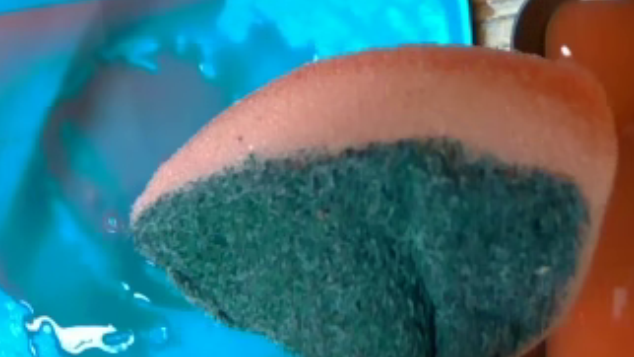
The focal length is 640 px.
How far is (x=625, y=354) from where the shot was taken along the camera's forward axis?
11.16 inches

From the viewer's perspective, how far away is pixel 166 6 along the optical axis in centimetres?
35.7

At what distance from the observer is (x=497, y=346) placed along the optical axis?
71 millimetres

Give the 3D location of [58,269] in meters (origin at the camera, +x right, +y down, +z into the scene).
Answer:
(-0.165, 0.058, 0.446)

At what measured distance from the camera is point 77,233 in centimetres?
43.0

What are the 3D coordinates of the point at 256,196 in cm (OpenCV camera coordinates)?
(-0.6, 0.2, 7.4)

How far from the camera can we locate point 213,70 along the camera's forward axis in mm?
353

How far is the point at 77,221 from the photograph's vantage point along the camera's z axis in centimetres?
42.7

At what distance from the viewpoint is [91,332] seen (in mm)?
446

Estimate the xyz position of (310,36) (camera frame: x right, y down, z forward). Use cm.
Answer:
(-0.3, -7.1, 32.1)

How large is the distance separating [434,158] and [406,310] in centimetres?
1.7

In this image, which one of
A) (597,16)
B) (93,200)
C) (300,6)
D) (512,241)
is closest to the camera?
(512,241)

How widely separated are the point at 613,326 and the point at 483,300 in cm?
25.0

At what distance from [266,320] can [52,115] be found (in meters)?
0.376

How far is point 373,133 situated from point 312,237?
0.013 metres

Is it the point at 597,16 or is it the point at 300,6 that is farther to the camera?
the point at 300,6

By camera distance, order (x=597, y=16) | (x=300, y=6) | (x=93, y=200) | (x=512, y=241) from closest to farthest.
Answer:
(x=512, y=241) → (x=597, y=16) → (x=300, y=6) → (x=93, y=200)

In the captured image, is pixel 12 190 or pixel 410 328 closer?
pixel 410 328

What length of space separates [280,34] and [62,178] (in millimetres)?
183

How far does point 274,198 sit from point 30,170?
40.3cm

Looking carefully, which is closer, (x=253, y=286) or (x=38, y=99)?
(x=253, y=286)

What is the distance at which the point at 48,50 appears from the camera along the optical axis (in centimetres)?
40.5

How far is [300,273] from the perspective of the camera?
0.074 m
